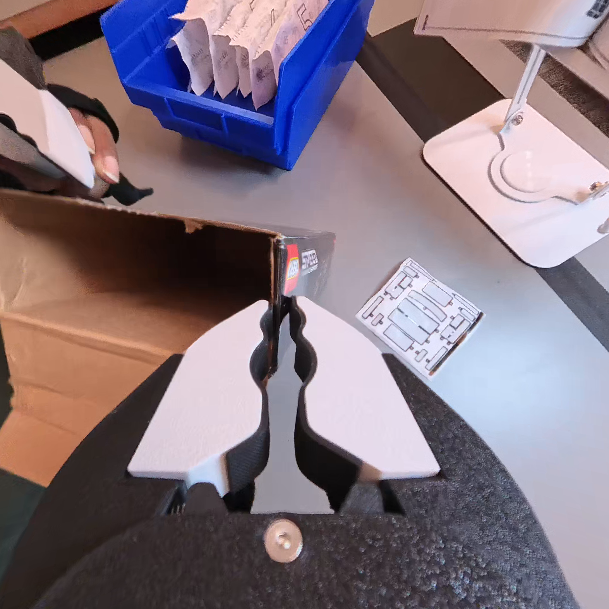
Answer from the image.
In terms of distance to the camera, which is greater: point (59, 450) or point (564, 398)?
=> point (564, 398)
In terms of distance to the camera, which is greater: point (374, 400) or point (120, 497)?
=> point (374, 400)
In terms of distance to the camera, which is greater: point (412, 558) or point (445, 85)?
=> point (445, 85)
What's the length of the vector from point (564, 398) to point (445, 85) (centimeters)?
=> 44.9 cm
